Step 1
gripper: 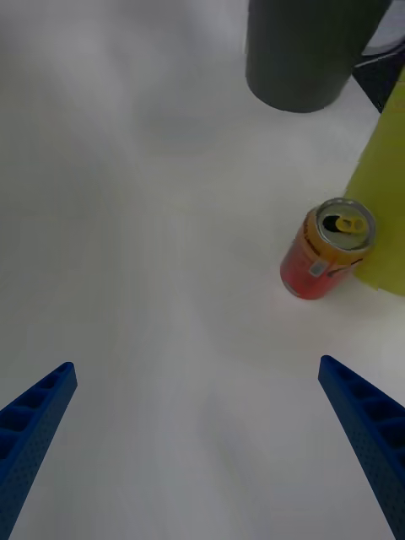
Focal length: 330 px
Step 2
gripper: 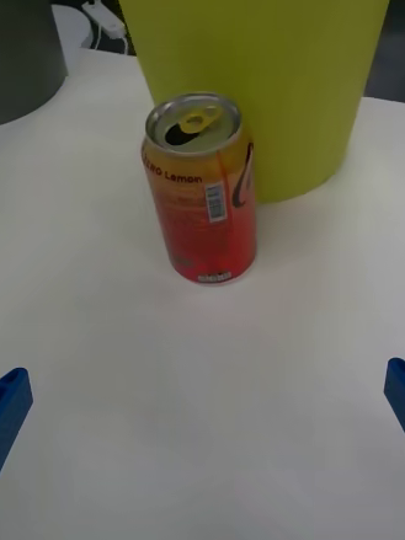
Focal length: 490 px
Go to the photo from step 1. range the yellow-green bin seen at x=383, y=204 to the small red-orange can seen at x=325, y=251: 7.6 centimetres
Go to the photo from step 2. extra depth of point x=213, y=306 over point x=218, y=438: 5.4 centimetres
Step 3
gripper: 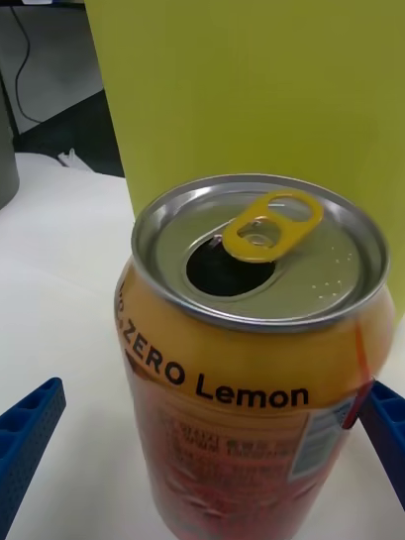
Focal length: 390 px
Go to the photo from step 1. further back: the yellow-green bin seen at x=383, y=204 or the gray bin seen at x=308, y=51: the gray bin
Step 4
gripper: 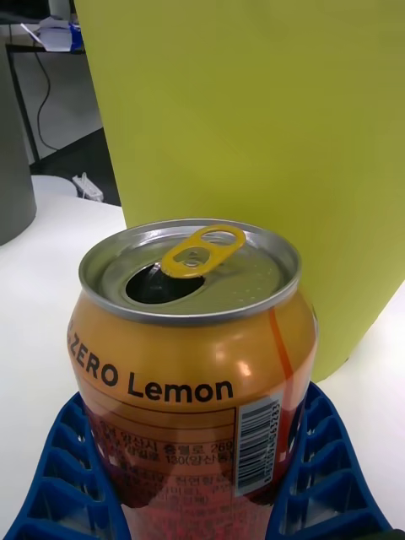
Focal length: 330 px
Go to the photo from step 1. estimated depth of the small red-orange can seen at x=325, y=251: 28.4 centimetres
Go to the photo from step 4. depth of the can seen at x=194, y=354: 7.0 centimetres
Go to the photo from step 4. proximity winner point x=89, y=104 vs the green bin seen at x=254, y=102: the green bin seen at x=254, y=102
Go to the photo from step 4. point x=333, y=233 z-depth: 12.3 centimetres
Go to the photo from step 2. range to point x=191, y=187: 25.8 centimetres
